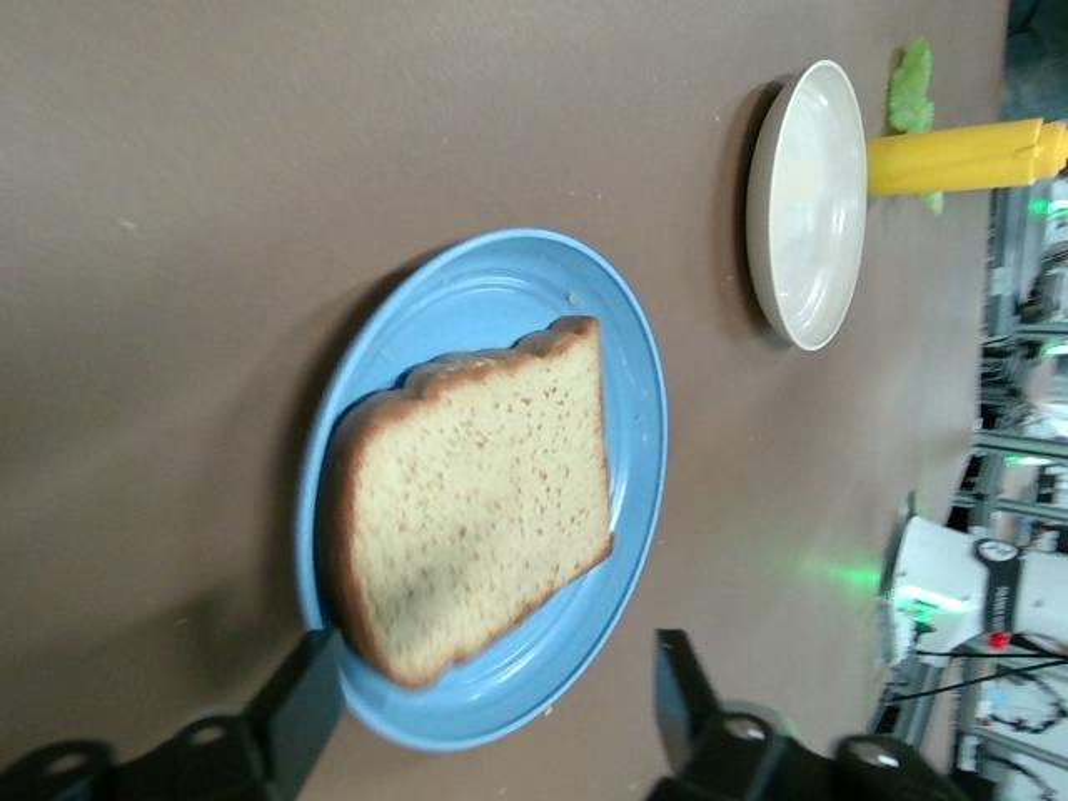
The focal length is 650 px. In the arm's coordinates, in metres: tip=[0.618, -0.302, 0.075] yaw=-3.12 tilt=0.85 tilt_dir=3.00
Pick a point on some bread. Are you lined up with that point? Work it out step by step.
Bread: at (464, 508)
Spot straight below the gripper: (364, 582)
Offset right in the image ≈ 0.043 m
Offset up in the image ≈ 0.012 m
Image right, in the arm's axes = (cos(yaw), sin(yaw)) = (cos(-3.12), sin(-3.12)) = (-1.000, -0.022)
Image up, in the arm's axes = (-sin(yaw), cos(yaw)) = (0.022, -1.000)
Move = offset right × image right + offset up × image up = 0.043 × (-1.000, -0.022) + 0.012 × (0.022, -1.000) = (-0.043, -0.013) m
New position = tip + move = (0.618, -0.302) + (-0.043, -0.013) = (0.575, -0.315) m
Distance to move = √((-0.043)² + (-0.013)²) = 0.045 m
Lined up (within 0.02 m)? 0.045 ≥ 0.02, so no
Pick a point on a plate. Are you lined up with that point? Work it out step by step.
Plate: at (503, 284)
Spot straight below the gripper: (364, 582)
Offset right in the image ≈ 0.087 m
Offset up in the image ≈ 0.089 m
Image right, in the arm's axes = (cos(yaw), sin(yaw)) = (cos(-3.12), sin(-3.12)) = (-1.000, -0.022)
Image up, in the arm's axes = (-sin(yaw), cos(yaw)) = (0.022, -1.000)
Move = offset right × image right + offset up × image up = 0.087 × (-1.000, -0.022) + 0.089 × (0.022, -1.000) = (-0.085, -0.091) m
New position = tip + move = (0.618, -0.302) + (-0.085, -0.091) = (0.533, -0.393) m
Distance to move = √((-0.085)² + (-0.091)²) = 0.125 m
Lined up (within 0.02 m)? 0.125 ≥ 0.02, so no
